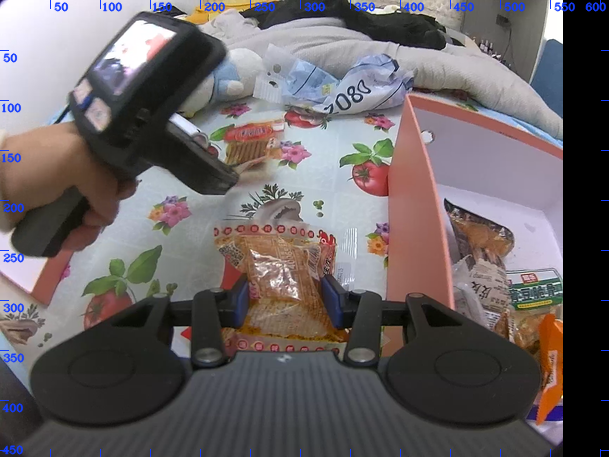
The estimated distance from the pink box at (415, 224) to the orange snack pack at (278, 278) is 10.8 cm.
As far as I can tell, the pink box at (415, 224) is 17.1 cm from the camera.
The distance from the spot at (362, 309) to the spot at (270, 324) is 5.7 cm.
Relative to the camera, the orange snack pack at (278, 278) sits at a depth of 13.1 cm.
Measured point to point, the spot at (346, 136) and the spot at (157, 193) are 29.0 cm apart.
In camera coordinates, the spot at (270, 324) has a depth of 12.1 cm.
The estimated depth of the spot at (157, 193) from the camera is 32.2 cm.
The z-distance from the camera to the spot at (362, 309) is 8.1 cm.
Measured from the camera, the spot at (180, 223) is 28.9 cm away.
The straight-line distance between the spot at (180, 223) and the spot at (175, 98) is 20.3 cm.
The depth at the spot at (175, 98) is 10.9 cm.
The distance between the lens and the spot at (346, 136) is 38.4 cm.
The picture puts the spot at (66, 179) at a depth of 10.8 cm.
